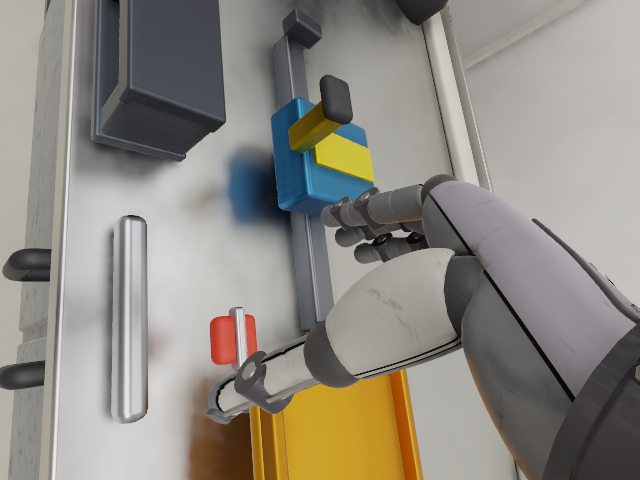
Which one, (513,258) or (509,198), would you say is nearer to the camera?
(513,258)

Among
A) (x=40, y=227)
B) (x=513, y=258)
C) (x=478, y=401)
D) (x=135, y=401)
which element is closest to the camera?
(x=513, y=258)

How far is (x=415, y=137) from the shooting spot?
691mm

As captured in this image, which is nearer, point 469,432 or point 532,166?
point 469,432

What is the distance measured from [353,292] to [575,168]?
1.53 meters

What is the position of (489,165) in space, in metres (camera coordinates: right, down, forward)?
(0.713, -0.313, 1.496)

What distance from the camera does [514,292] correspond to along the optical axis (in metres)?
0.07

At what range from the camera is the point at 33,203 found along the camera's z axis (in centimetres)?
79.3

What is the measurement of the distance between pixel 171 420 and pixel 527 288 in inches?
10.69

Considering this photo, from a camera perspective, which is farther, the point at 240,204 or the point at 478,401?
the point at 478,401

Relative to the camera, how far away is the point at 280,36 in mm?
460

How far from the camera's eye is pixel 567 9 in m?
1.33

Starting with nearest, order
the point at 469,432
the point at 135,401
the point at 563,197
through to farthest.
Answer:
1. the point at 135,401
2. the point at 469,432
3. the point at 563,197

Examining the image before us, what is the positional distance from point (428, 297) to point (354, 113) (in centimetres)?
51.5

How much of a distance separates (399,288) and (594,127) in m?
1.57

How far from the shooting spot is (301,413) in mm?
269

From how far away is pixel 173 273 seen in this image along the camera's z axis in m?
0.28

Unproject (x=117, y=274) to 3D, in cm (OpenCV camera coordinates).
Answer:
(-13.8, 2.3, 24.2)

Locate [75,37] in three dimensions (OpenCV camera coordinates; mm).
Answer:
(-189, -156, 274)

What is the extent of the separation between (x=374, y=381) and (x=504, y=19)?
1.74 meters

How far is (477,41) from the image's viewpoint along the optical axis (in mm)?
1576

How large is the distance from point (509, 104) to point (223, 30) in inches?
56.17

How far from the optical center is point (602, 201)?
122.4 cm
